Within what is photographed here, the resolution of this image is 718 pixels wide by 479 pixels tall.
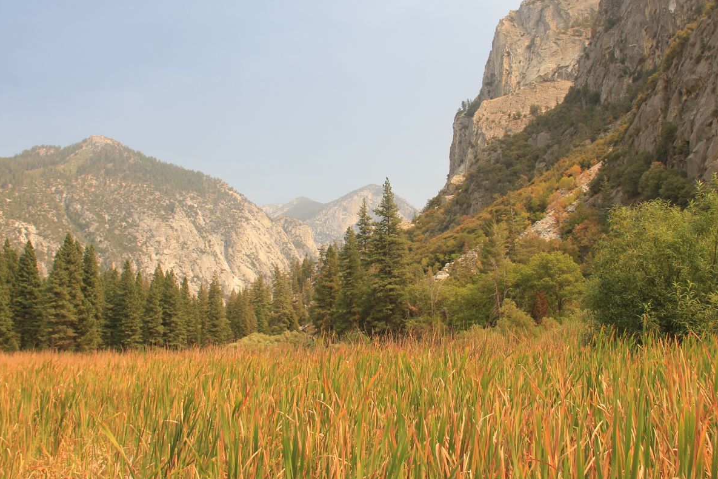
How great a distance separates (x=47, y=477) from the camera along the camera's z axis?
2.65m

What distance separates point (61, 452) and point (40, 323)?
1999 inches

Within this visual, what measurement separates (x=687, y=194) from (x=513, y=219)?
24.1 m

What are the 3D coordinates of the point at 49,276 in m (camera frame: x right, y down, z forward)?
(-31.65, 3.74, 47.46)

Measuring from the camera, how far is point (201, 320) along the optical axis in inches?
2856

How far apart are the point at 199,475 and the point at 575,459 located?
1.75 meters

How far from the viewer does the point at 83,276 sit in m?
50.3

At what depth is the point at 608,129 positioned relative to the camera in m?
69.5

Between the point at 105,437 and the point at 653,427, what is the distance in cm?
345

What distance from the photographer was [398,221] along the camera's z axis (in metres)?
36.0

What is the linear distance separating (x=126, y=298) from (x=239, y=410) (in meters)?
57.0

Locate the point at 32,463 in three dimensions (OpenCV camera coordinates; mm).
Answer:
(-2050, 1400, 2974)

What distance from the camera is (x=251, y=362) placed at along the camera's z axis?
4955 mm

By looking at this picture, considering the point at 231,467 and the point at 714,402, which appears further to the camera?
the point at 714,402

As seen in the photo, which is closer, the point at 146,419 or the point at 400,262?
the point at 146,419

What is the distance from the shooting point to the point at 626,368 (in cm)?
402

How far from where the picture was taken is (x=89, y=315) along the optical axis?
47683 mm

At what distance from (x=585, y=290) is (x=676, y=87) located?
3406 centimetres

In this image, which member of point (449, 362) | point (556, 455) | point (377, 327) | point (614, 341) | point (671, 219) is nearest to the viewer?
point (556, 455)

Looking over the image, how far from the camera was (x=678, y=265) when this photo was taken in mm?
12561

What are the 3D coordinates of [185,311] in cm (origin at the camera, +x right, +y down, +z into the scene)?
(-2369, 977, 6317)

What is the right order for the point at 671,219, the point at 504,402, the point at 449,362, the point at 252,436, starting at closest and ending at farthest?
the point at 252,436 → the point at 504,402 → the point at 449,362 → the point at 671,219

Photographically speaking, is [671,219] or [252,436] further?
[671,219]
